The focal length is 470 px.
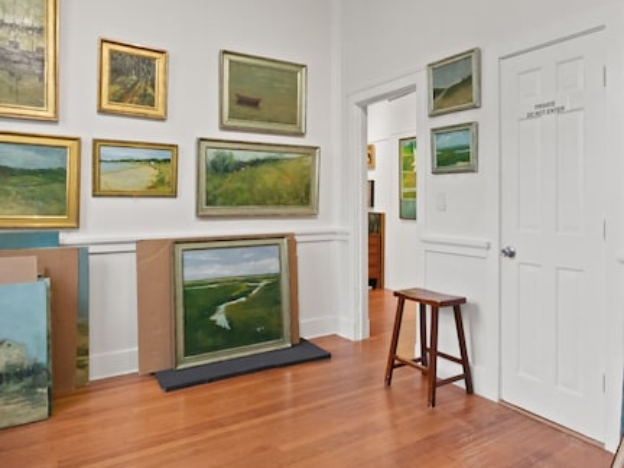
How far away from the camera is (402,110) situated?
6449mm

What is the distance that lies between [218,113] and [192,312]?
165 centimetres

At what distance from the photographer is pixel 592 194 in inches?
91.1

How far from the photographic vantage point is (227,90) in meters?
4.00

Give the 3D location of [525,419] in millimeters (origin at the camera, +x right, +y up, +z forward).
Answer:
(1245, -1079, 2660)

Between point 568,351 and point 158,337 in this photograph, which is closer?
point 568,351

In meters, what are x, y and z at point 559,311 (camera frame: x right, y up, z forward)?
(1.40, -0.44, 2.53)

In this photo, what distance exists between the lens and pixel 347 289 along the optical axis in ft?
14.7

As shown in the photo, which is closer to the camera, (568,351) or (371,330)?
(568,351)

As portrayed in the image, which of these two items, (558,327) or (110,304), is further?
(110,304)

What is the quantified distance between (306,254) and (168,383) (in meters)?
1.64

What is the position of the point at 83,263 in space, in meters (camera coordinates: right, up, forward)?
(-1.59, -0.20, 3.47)

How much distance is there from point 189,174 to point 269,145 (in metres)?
0.74

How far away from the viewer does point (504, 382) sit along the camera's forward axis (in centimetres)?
287

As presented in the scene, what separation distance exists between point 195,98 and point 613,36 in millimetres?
3019

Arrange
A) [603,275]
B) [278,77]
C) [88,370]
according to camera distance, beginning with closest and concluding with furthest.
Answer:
[603,275] → [88,370] → [278,77]

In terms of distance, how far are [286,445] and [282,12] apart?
357 centimetres

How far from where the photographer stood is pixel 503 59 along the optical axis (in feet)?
9.07

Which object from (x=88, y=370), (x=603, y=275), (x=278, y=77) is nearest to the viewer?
(x=603, y=275)

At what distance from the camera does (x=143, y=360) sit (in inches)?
143

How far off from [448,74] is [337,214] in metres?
1.84

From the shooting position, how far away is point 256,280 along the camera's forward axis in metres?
4.04

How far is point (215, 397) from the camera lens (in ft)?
10.4
